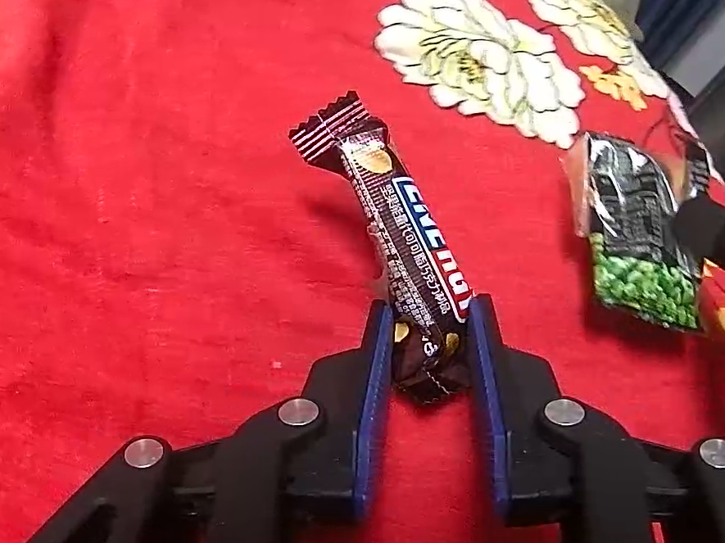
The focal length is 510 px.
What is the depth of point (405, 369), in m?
0.114
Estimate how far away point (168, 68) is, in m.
0.148
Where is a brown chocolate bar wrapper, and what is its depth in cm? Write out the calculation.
Position in the image: (341, 137)
Endpoints: (332, 102), (456, 392)
Size in pixels = √((456 - 332)² + (392 - 102)²) = 315 px
Real size ≈ 7.7 cm
Depth = focal length · real size / size in pixels = 510 · 7.7 / 315 = 12.5 cm
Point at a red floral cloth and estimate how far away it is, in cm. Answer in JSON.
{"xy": [58, 26], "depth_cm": 12.7}
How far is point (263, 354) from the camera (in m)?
0.109
